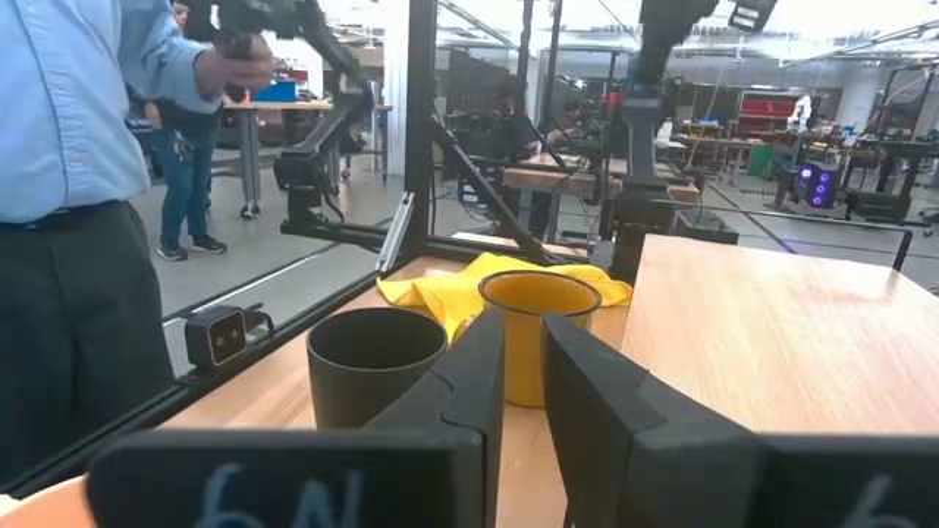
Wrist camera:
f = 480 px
The distance between the lens and the black cup is 11.6 in.
Horizontally, the black cup is offset from the gripper to the left.
